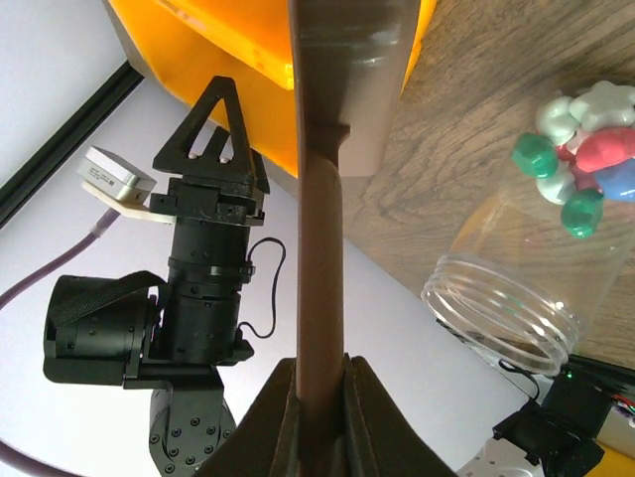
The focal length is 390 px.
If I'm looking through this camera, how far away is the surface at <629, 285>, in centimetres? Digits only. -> 28.4
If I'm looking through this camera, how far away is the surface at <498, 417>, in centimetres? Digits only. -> 80.5
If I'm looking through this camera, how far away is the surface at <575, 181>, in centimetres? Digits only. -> 18.3
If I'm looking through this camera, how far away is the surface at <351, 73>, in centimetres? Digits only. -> 8.4
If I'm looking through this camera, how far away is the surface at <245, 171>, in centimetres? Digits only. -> 25.9
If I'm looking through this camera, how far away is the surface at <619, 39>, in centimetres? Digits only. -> 15.4
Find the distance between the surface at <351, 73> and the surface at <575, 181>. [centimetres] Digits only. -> 15.4
